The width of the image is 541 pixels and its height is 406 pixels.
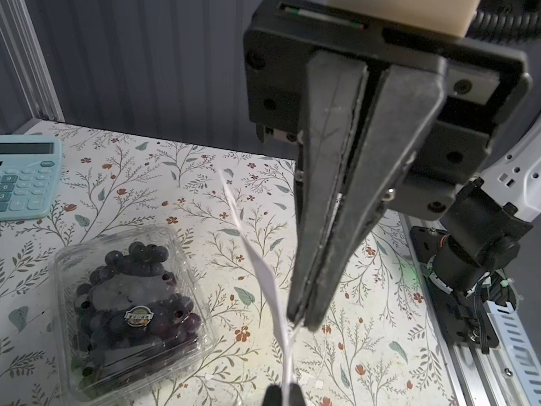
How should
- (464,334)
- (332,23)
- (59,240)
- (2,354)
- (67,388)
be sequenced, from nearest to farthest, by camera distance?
(332,23), (67,388), (2,354), (464,334), (59,240)

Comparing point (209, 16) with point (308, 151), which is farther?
point (209, 16)

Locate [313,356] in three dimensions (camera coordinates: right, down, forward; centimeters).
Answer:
(5.1, 16.9, 35.9)

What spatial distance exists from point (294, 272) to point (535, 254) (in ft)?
2.089

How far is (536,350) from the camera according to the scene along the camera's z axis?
0.395 metres

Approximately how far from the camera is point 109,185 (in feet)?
1.746

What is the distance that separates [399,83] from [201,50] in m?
0.580

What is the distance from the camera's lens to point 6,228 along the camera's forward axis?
1.456 ft

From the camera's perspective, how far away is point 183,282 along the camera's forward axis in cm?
34.3

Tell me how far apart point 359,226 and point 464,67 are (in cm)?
6.8

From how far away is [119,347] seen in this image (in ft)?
0.922

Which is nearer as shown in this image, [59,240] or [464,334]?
[464,334]

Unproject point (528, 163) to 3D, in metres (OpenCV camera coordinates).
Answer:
(0.288, -0.041, 0.343)

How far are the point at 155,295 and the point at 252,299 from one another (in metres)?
0.128

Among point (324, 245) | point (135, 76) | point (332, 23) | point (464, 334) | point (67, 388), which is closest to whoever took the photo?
point (324, 245)

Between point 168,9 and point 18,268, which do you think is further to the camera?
point 168,9

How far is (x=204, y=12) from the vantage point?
57.0 centimetres

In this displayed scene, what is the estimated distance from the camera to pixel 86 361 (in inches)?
10.68

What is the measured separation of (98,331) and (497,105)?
33.4 cm

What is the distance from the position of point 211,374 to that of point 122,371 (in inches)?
3.86

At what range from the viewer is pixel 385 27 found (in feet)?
0.379

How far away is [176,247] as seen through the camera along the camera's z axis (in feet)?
1.234

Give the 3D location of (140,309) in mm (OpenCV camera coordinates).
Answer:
(-124, 97, 302)
